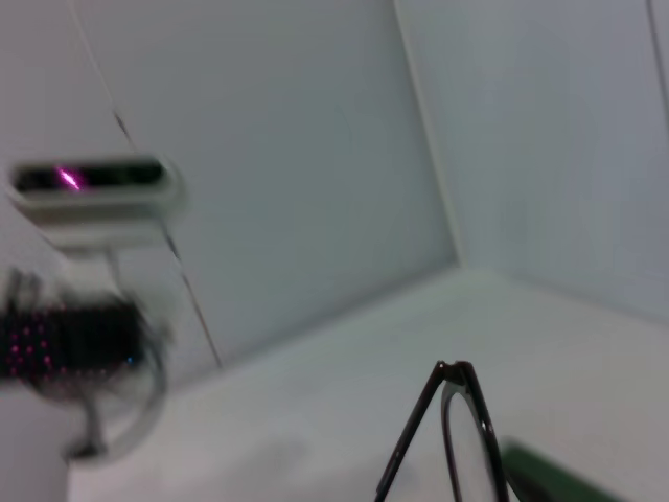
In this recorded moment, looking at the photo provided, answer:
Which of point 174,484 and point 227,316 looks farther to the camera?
point 227,316

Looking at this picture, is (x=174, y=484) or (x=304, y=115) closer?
(x=174, y=484)

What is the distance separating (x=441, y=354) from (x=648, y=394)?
217 mm

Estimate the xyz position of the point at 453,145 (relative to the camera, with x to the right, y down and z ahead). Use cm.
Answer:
(14.8, -14.2, 84.0)

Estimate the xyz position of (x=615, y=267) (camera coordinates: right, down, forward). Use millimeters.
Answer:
(278, 15, 650)

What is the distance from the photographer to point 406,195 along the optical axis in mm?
903

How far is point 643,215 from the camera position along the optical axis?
590mm

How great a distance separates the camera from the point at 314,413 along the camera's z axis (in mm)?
643

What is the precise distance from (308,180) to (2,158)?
1.176 feet

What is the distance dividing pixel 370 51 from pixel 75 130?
0.378 m

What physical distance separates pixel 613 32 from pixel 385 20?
1.158ft

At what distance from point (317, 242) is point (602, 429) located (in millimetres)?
467

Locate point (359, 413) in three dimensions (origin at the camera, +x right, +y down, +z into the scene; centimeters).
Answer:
(1.7, 15.8, 62.2)

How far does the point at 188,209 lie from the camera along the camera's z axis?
795 millimetres

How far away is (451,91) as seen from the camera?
31.39 inches

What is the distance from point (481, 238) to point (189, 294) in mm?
397

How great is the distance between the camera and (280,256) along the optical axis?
0.853 metres

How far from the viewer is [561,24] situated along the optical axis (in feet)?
1.952

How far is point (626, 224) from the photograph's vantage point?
24.11 inches

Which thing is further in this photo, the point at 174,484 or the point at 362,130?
the point at 362,130

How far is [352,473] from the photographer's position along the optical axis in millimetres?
540
